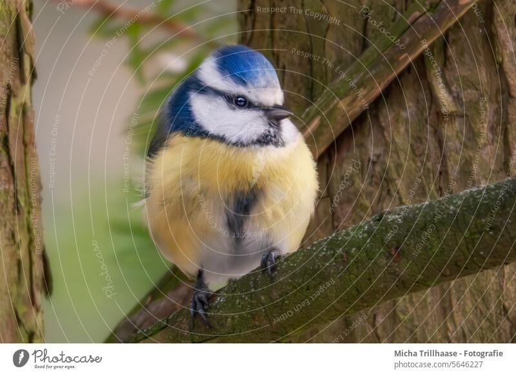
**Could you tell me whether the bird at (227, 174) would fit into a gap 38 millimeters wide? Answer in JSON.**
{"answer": false}

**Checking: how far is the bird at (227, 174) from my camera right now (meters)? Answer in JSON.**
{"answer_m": 0.313}

